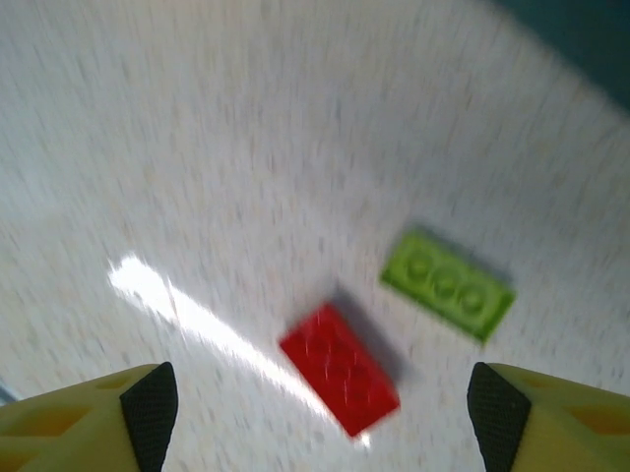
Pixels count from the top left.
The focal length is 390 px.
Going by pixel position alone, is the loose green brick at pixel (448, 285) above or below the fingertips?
above
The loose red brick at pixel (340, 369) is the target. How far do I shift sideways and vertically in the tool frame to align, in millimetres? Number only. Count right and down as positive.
[10, 72]
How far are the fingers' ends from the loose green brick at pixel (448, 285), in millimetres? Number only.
124
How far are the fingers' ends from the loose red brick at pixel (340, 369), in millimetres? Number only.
106
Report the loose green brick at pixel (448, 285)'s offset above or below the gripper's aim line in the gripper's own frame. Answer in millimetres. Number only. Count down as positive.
36
